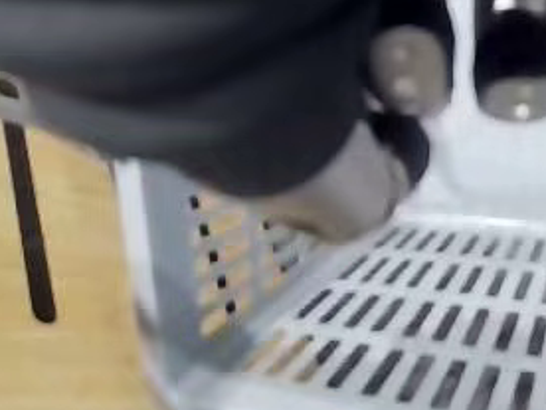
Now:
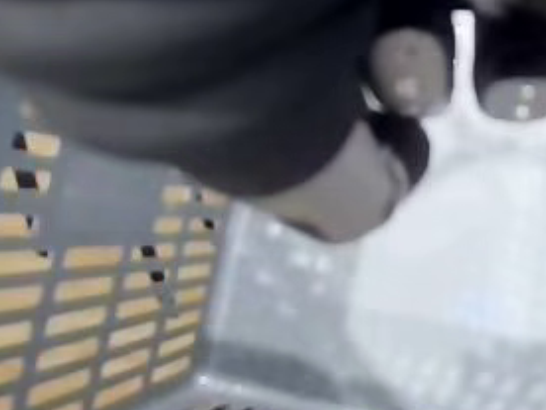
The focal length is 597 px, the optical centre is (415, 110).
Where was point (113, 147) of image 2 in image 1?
on the gripper
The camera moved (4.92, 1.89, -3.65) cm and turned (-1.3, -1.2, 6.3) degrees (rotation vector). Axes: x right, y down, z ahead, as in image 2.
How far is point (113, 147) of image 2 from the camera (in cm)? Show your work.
In image 1: it moves with the camera, so can't triangulate
Estimated depth ≈ 6.6 cm
